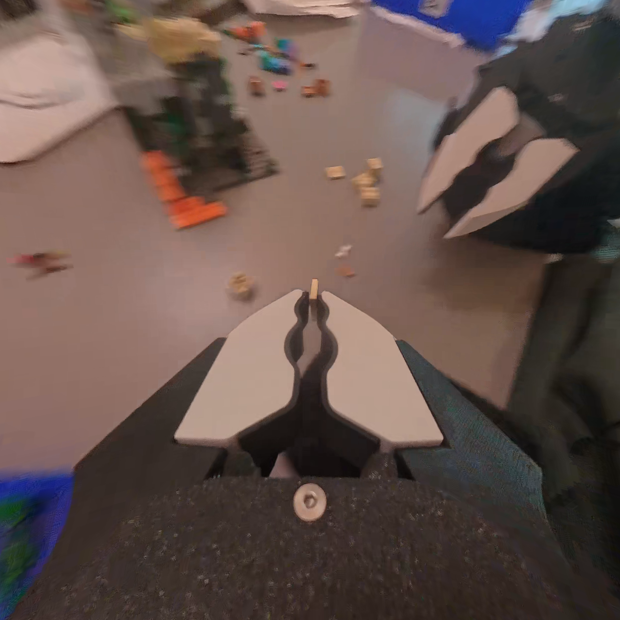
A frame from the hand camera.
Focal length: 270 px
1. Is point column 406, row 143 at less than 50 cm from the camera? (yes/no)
yes
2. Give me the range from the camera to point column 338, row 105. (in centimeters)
Approximately 38.2 cm.
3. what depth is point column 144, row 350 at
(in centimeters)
22.3 cm, roughly.
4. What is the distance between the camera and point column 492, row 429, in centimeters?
Looks like 6.5 cm.
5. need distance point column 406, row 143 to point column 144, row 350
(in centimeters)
The distance is about 38.8 cm.
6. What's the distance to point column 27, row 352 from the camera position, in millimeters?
215 mm or so.
